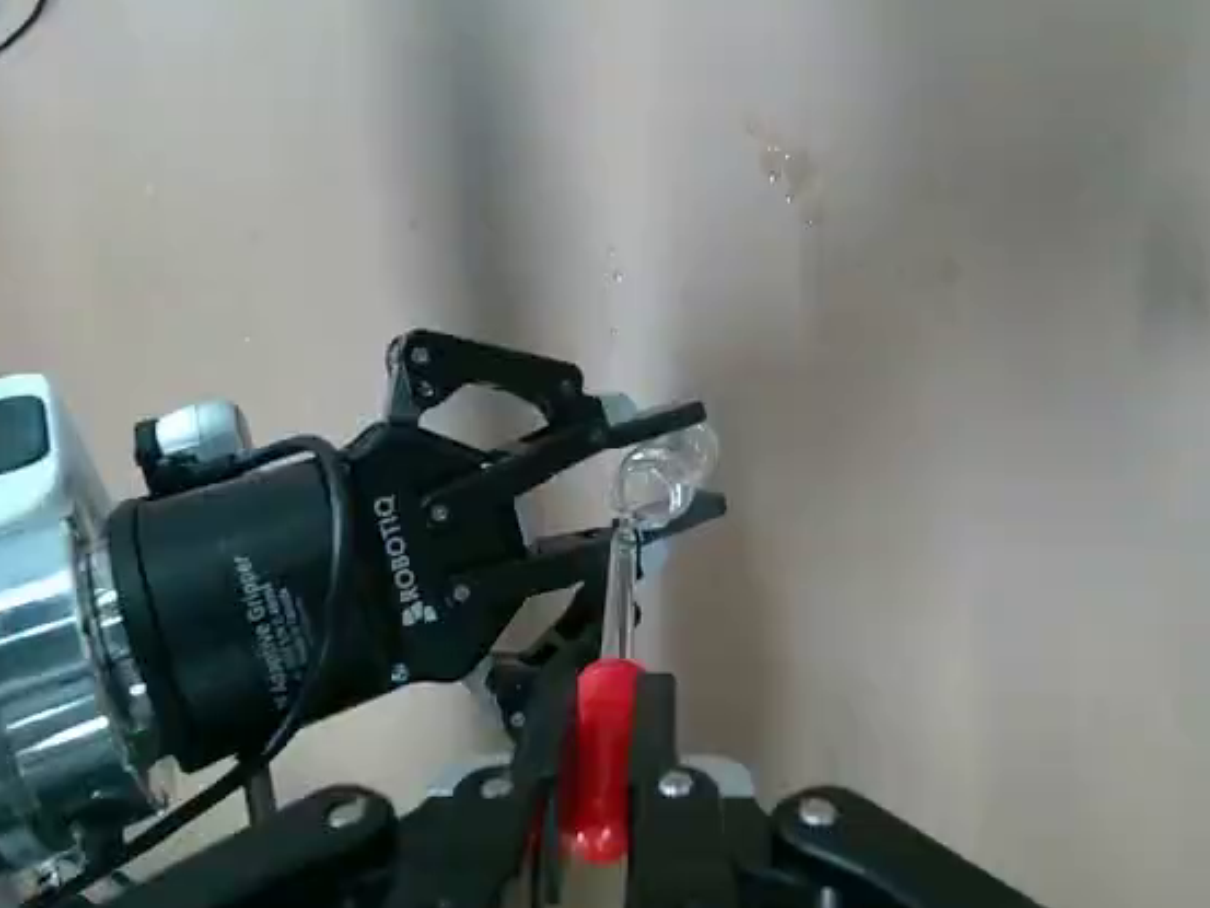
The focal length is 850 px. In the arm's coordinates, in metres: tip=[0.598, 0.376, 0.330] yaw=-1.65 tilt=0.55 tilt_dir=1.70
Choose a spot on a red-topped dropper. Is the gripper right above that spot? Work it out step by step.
Red-topped dropper: at (600, 773)
Spot straight below the gripper: (973, 398)
Offset right in the image ≈ 0.013 m (as if seen from straight overhead; perspective puts the point's pixel left of the landing spot)
Offset up in the image ≈ 0.004 m
Image right, in the arm's axes = (cos(yaw), sin(yaw)) = (cos(-1.65), sin(-1.65)) = (-0.079, -0.997)
Image up, in the arm's axes = (-sin(yaw), cos(yaw)) = (0.997, -0.079)
Move = offset right * image right + offset up * image up = 0.013 * (-0.079, -0.997) + 0.004 * (0.997, -0.079) = (0.003, -0.013) m
New position = tip + move = (0.598, 0.376) + (0.003, -0.013) = (0.601, 0.363) m
Length of the move = sqrt(0.003^2 + (-0.013)^2) = 0.013 m
Lined up (within 0.02 m)? 0.013 < 0.02, so yes
